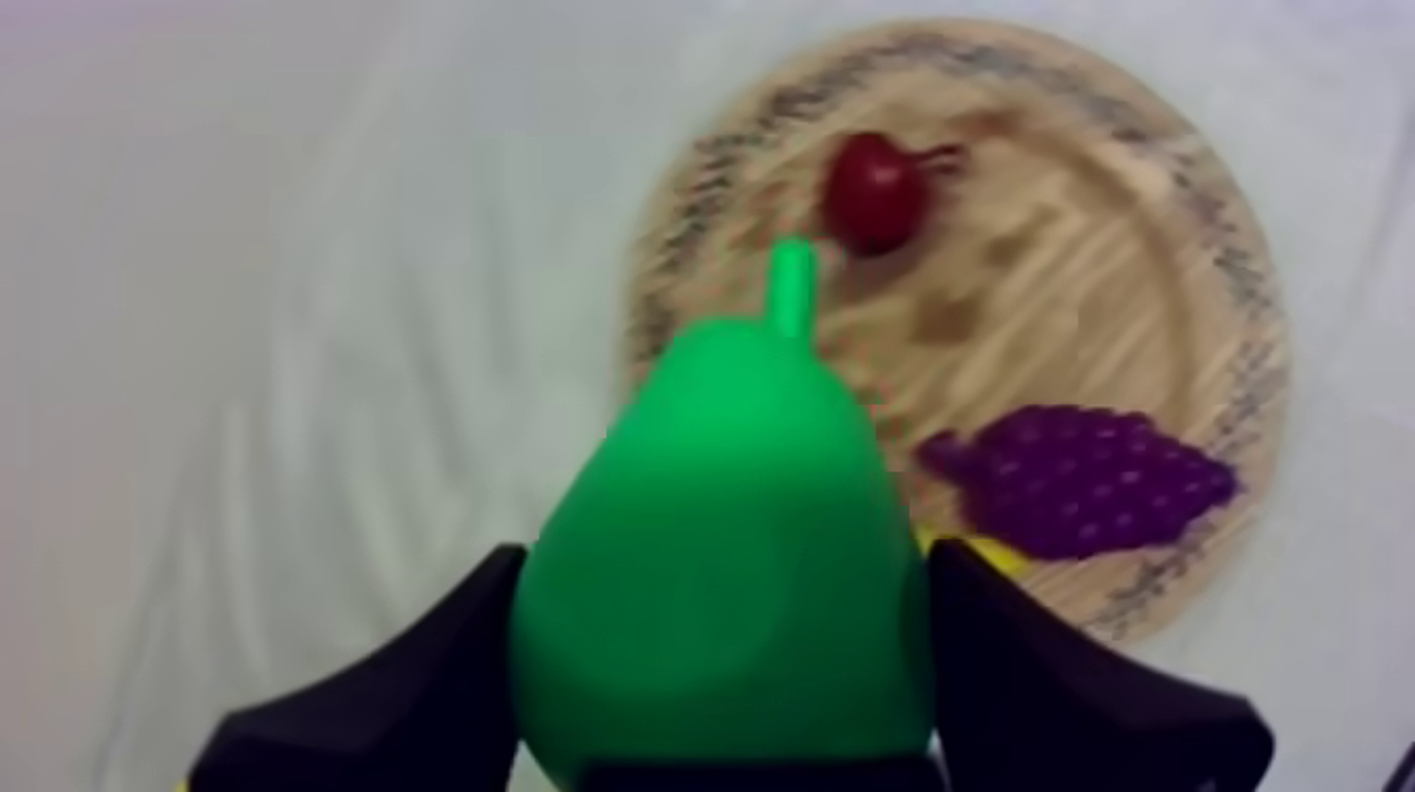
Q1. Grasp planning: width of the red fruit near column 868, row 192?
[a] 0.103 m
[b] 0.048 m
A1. [b]

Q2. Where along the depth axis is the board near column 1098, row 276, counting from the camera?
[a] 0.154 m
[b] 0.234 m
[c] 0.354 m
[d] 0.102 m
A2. [c]

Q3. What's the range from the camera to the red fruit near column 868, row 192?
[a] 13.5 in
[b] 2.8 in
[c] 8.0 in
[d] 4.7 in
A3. [a]

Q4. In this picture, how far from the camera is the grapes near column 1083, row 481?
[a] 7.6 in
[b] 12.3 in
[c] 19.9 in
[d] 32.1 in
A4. [b]

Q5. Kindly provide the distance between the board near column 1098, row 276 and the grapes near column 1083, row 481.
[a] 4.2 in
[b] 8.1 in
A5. [a]

